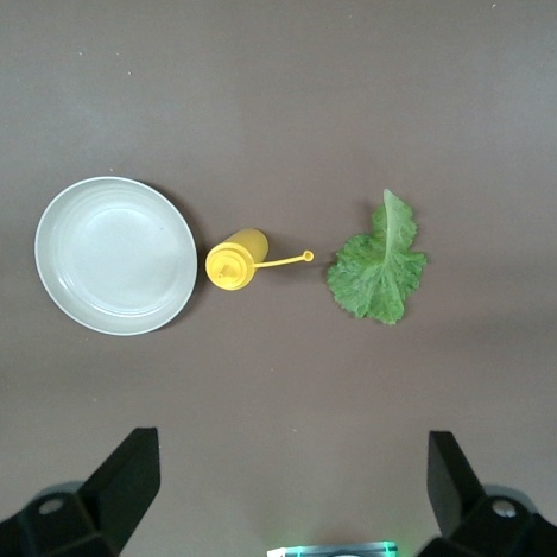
If the bottle at (238, 267) and the leaf at (379, 267) swapped places, on which side of the leaf at (379, 267) would the bottle at (238, 267) then be in the image, left or right?
Answer:
right
Tapping the leaf at (379, 267) on its left side as the camera sees it: will that move the leaf at (379, 267) away from the bottle at (238, 267)?
Answer:
yes
